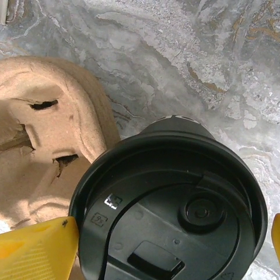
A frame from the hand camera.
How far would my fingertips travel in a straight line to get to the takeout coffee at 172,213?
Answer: 0.012m
